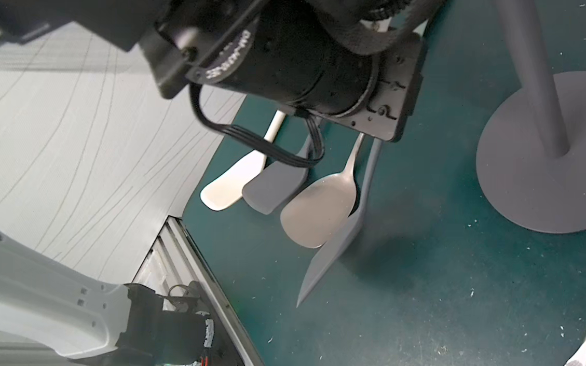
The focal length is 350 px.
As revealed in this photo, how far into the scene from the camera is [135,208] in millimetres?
755

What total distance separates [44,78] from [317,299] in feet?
1.716

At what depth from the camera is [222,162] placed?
0.761m

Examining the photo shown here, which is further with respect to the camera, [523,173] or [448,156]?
[448,156]

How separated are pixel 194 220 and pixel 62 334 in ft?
1.381

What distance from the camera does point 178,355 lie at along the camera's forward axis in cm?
46.8

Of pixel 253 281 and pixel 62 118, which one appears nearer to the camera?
pixel 253 281

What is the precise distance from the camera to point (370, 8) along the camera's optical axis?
159mm

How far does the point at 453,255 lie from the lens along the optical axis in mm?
330

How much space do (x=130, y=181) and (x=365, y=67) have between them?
2.040 ft

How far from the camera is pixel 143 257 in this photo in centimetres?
79.9

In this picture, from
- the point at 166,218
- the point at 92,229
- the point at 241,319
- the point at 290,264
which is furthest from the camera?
the point at 166,218

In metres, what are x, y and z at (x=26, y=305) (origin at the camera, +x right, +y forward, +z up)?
(-0.221, 0.363, -0.099)

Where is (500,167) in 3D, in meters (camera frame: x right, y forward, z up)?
(0.215, 0.326, 0.016)

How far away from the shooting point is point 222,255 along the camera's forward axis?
667 millimetres

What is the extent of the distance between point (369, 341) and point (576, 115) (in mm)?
303

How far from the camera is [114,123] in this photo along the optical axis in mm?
695

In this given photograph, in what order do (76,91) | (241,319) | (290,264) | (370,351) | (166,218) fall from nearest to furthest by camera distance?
1. (370,351)
2. (290,264)
3. (241,319)
4. (76,91)
5. (166,218)

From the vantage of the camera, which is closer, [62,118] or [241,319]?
[241,319]

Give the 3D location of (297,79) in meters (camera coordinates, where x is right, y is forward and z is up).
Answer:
(0.005, 0.201, 0.054)

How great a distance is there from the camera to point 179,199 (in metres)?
0.783

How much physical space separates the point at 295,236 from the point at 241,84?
321 millimetres

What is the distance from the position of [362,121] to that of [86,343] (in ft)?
1.162
